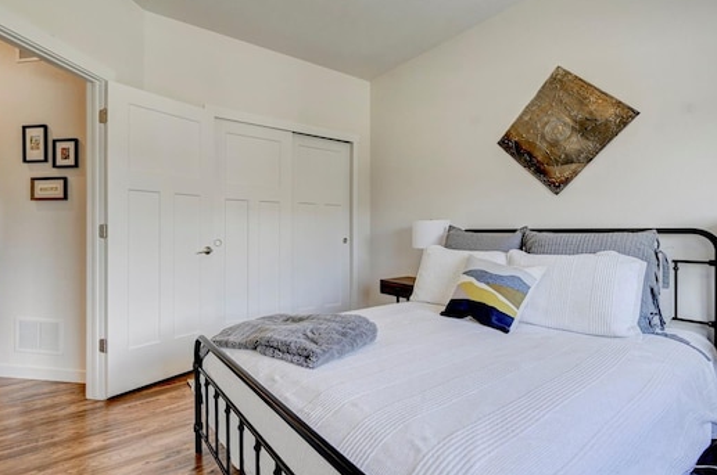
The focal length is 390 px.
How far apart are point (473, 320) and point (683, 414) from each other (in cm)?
83

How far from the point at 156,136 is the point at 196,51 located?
88 centimetres

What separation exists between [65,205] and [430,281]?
2.64 metres

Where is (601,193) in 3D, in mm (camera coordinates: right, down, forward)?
(1459, -266, 2419)

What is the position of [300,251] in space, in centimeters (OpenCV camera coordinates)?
(-58, 14, 377)

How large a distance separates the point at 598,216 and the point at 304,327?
6.37 feet

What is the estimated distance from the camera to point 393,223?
3.87 meters

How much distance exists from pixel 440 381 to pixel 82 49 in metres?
2.68

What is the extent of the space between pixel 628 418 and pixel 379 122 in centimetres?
344

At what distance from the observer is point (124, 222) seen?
2438 millimetres

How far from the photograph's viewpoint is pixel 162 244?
2670 millimetres

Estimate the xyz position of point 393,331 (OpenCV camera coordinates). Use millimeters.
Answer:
(153, 430, 1769)

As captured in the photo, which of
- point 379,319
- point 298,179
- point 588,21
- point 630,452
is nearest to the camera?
point 630,452

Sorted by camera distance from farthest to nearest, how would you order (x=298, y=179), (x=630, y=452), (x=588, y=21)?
(x=298, y=179)
(x=588, y=21)
(x=630, y=452)

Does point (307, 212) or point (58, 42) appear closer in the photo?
point (58, 42)

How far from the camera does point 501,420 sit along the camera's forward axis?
3.09 feet

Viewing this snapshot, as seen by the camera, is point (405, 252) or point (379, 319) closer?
point (379, 319)

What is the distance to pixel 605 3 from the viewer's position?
2.40 m

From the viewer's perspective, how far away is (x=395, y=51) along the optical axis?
3495mm

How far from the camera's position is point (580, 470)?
832 millimetres

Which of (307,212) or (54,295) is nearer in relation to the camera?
(54,295)

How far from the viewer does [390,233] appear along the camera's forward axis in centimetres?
391

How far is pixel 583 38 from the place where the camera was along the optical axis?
8.18 ft
